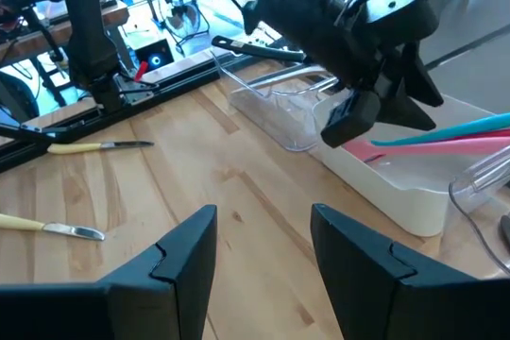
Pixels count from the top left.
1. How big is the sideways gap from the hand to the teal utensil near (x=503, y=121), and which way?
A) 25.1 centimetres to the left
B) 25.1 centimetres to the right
B
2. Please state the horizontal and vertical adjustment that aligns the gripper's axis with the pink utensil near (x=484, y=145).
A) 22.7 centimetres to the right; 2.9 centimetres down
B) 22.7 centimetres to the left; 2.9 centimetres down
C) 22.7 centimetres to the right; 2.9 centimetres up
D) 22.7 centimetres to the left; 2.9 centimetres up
A
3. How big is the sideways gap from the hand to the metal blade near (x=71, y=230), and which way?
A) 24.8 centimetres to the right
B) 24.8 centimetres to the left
B
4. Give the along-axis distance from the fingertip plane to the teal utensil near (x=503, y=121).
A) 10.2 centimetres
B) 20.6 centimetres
B
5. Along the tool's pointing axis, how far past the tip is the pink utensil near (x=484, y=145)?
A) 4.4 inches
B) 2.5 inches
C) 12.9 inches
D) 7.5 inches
D
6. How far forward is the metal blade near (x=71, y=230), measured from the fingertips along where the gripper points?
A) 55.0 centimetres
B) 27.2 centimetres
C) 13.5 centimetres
B
